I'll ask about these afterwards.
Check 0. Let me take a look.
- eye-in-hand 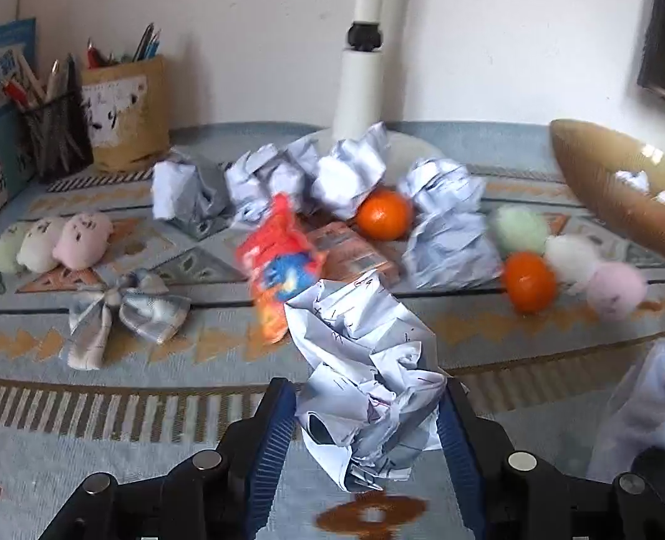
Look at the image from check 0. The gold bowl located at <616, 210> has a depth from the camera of twenty-seven centimetres.
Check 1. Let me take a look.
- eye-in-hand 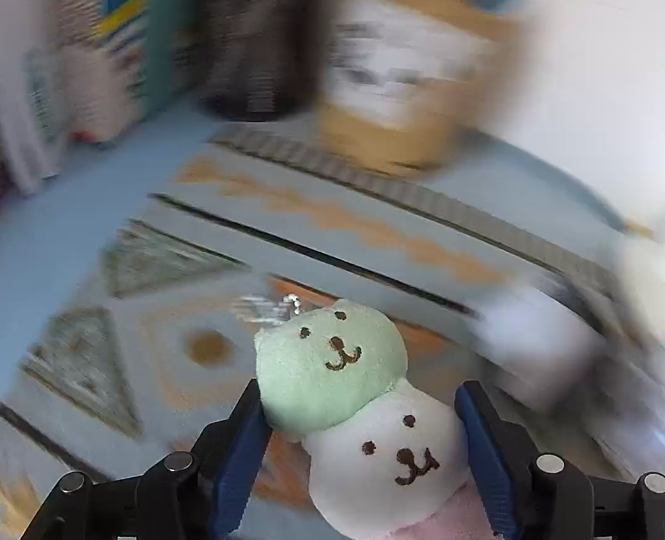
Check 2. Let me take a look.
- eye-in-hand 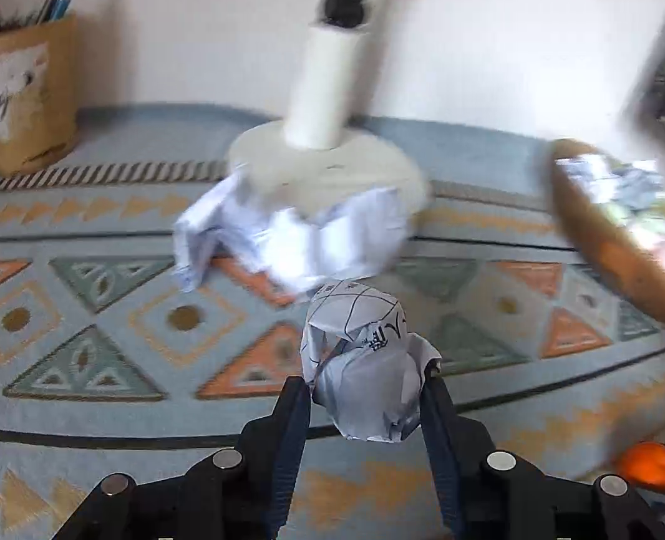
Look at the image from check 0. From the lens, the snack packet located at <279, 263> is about twenty centimetres away.
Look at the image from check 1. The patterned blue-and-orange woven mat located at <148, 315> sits fifteen centimetres from the camera.
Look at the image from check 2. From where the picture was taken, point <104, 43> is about twenty-six centimetres away.
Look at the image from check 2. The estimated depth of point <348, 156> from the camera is thirty centimetres.
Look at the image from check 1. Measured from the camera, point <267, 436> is ten centimetres away.
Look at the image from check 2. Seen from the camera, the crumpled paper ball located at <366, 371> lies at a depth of ten centimetres.
